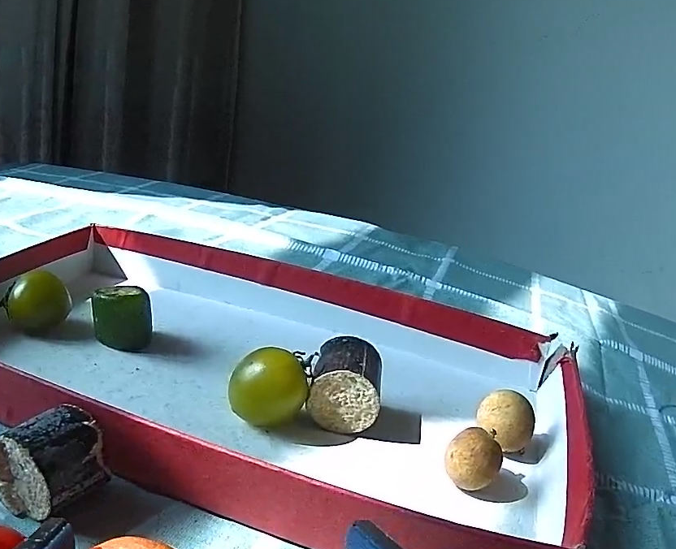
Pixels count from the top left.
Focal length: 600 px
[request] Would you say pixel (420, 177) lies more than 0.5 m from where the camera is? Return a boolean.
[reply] true
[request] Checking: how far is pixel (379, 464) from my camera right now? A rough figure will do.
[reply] approx. 0.26 m
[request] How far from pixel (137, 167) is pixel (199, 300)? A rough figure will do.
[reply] approx. 0.98 m
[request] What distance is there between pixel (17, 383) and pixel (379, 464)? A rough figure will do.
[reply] approx. 0.16 m
